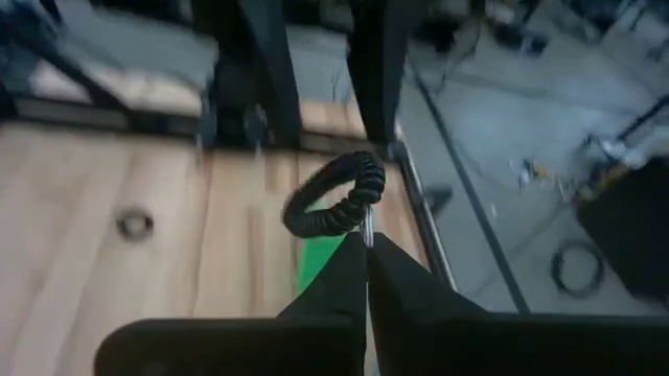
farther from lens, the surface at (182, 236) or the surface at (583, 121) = surface at (583, 121)
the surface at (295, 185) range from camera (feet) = 2
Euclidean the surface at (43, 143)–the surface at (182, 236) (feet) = 1
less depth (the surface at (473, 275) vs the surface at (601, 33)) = surface at (473, 275)
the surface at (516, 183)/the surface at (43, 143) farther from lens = surface at (516, 183)
